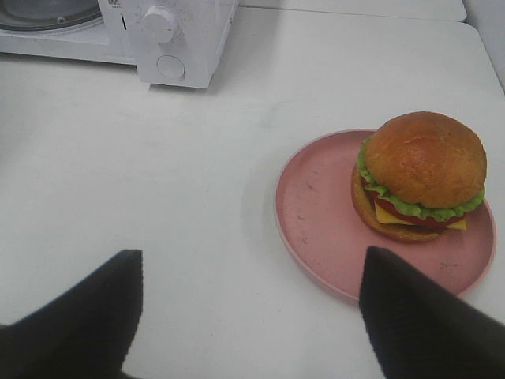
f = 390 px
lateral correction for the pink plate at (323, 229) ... right
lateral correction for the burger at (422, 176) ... right
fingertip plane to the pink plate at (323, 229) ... 0.253 m
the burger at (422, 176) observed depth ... 0.339 m
